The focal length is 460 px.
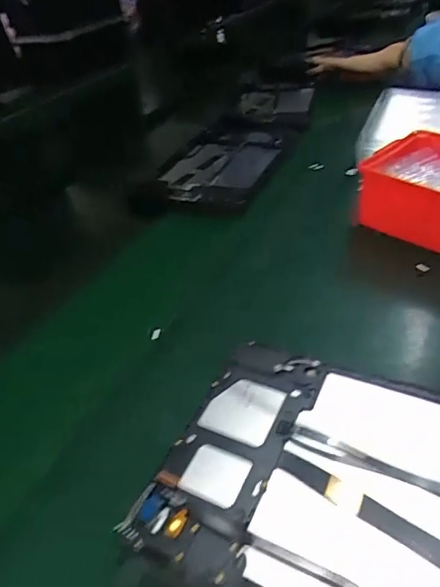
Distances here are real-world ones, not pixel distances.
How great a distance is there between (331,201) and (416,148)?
0.349ft

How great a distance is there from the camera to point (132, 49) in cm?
103.2

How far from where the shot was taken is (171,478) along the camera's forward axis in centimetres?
25.1

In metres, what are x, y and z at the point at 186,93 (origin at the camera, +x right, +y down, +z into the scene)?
(-0.078, -0.461, 1.062)

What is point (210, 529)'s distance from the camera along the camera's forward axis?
23.1 centimetres

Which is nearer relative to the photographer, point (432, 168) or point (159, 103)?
point (432, 168)

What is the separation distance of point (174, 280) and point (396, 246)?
243mm

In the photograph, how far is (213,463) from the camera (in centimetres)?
26.2

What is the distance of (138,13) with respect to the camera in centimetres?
129.6

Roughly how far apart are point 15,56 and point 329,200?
0.904 meters

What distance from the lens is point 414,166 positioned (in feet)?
1.540

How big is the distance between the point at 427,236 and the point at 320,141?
28.0cm

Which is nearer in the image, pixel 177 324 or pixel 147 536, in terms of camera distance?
pixel 147 536

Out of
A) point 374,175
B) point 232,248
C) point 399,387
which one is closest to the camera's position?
point 399,387

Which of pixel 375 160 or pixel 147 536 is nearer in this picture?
pixel 147 536

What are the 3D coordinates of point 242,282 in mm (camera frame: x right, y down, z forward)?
(24, -12, 477)

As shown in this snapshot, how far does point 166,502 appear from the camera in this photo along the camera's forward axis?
0.242m

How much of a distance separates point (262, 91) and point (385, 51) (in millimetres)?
220

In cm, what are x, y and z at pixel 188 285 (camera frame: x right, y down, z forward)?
(-3.3, -0.8, 48.2)

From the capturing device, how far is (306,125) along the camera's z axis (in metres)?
0.705

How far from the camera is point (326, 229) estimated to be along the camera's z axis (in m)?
0.516

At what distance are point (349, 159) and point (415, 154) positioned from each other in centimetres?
13.3

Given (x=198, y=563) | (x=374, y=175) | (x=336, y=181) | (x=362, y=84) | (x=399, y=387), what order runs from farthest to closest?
(x=362, y=84), (x=336, y=181), (x=374, y=175), (x=399, y=387), (x=198, y=563)
